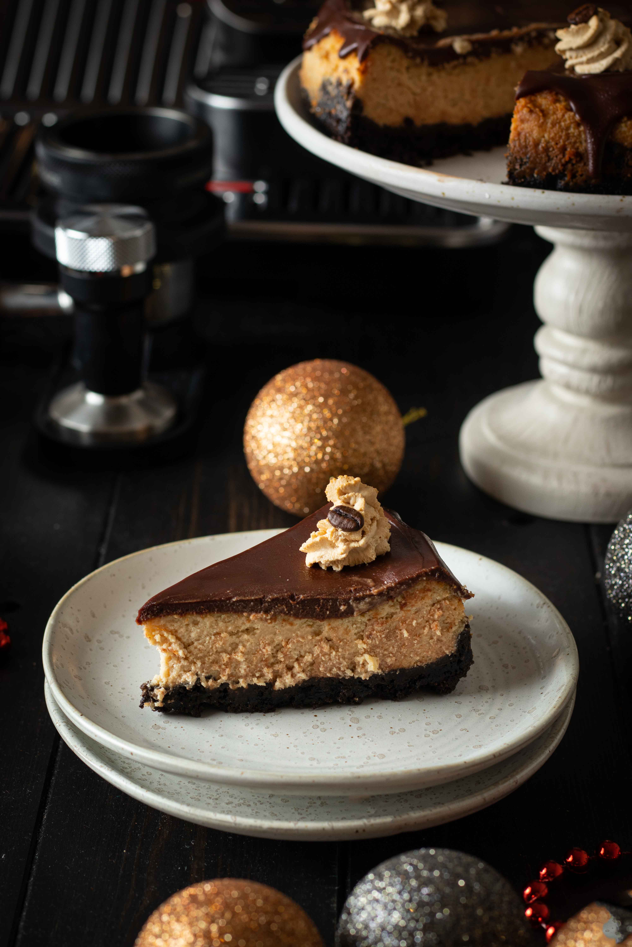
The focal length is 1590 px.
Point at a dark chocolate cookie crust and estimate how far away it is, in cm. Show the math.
Location: (319, 687)
Edges: (140, 704), (467, 670)
Size in the image = √((467 − 140)² + (704 − 670)²) = 329 px
Actual size ≈ 10.9 cm
Distance from the camera = focal length × actual size / size in the image = 1590 × 10.9 / 329 = 52.7 cm
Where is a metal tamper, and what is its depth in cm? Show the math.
Location: (109, 329)
Edges: (103, 203), (113, 444)
Size in the image = √((113 − 103)² + (444 − 203)²) = 241 px
Actual size ≈ 10.5 cm
Distance from the camera = focal length × actual size / size in the image = 1590 × 10.5 / 241 = 69.3 cm
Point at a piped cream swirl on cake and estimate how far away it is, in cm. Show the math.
Location: (349, 526)
Edges: (326, 568), (367, 486)
Size in the image = √((367 − 326)² + (568 − 486)²) = 92 px
Actual size ≈ 3.1 cm
Distance from the camera = focal length × actual size / size in the image = 1590 × 3.1 / 92 = 53.6 cm
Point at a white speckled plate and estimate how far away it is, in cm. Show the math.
Location: (324, 734)
Edges: (47, 673), (567, 700)
Size in the image = √((567 − 47)² + (700 − 673)²) = 521 px
Actual size ≈ 16.9 cm
Distance from the camera = focal length × actual size / size in the image = 1590 × 16.9 / 521 = 51.6 cm
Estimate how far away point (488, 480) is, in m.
0.69
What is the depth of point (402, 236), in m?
0.79
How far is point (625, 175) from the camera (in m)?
0.59
